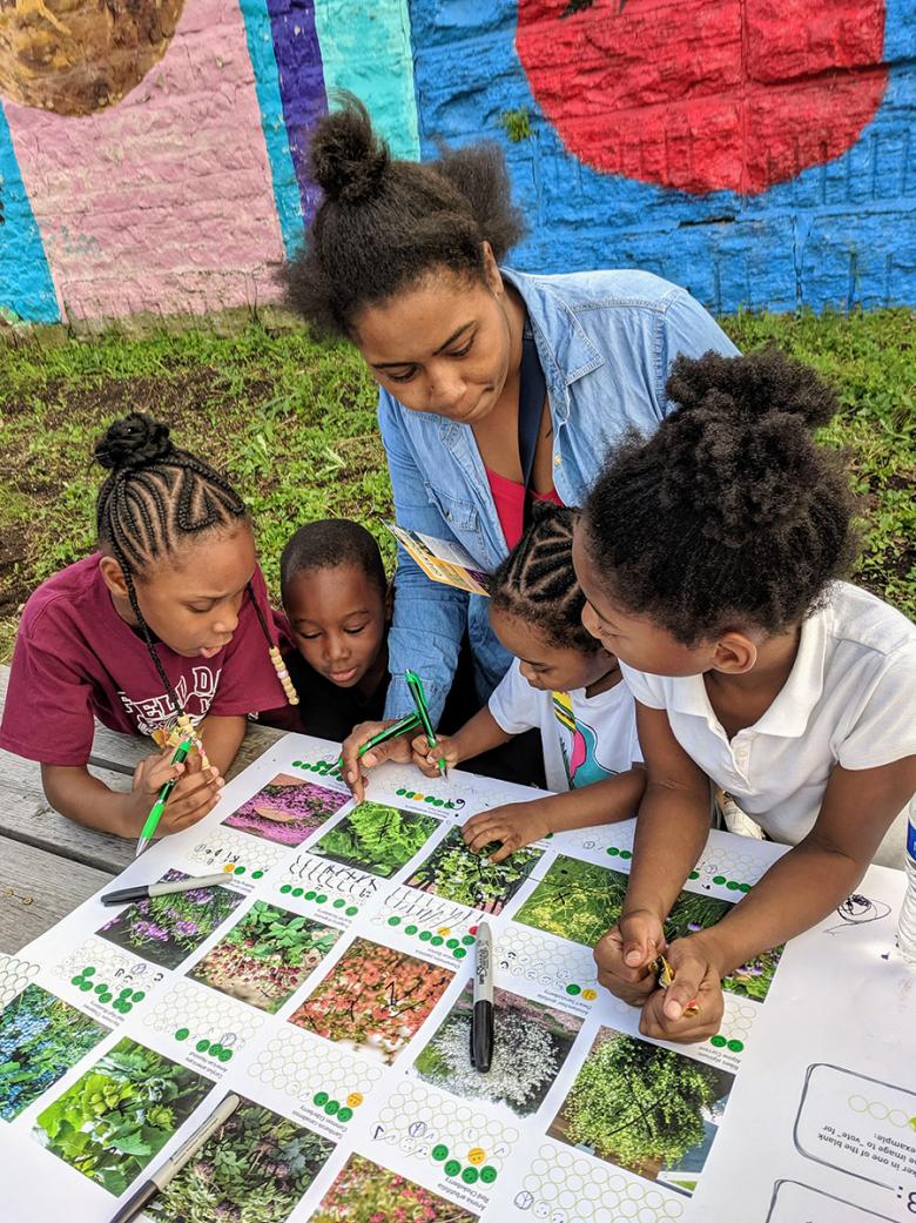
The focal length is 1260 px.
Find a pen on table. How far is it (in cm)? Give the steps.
Location: (482, 1002)
Opposite edges: (480, 1073), (484, 921)
Apparent size = √((484 - 480)² + (1073 - 921)²) = 152 px
Actual size ≈ 11.5 cm
Depth = focal length · actual size / apparent size = 1260 · 11.5 / 152 = 95.3 cm
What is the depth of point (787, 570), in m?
0.963
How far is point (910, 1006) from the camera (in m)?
0.929
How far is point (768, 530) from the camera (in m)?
0.949
